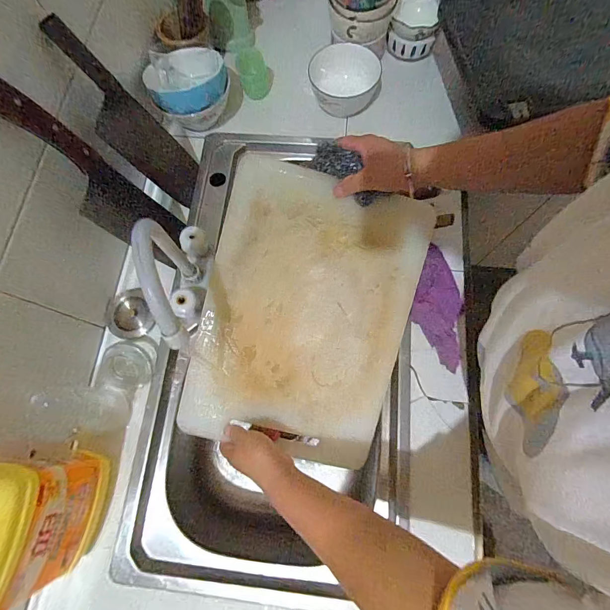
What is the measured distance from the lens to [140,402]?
1.721 feet

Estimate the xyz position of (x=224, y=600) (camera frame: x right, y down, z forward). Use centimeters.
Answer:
(-10.9, 39.7, 45.4)

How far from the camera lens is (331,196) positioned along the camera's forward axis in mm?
453

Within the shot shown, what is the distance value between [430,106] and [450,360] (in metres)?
0.622

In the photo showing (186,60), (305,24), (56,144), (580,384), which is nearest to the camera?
(580,384)

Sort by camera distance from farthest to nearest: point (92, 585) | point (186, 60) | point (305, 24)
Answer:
point (305, 24) → point (186, 60) → point (92, 585)

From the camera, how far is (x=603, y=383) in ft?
0.715

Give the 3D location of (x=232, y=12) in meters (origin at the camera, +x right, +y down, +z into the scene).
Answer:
(-0.143, -0.578, 0.668)

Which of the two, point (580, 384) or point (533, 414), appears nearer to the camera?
point (580, 384)

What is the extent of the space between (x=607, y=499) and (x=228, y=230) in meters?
0.445

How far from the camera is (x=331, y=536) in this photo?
0.328 metres

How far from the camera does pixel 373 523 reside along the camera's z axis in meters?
0.332

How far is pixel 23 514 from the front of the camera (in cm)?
35.4

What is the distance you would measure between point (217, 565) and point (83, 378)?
0.339 meters

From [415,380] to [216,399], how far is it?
11.85 inches

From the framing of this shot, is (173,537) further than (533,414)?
Yes

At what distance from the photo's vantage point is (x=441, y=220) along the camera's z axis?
1.772ft

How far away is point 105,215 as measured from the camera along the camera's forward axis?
0.461 metres

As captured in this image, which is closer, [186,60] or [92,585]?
[92,585]

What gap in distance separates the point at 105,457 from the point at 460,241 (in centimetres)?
64.0

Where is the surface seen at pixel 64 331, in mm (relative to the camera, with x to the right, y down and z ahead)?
(-385, 42, 541)

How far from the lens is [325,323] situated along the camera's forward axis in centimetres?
47.6

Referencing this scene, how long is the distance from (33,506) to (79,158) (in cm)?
40.4
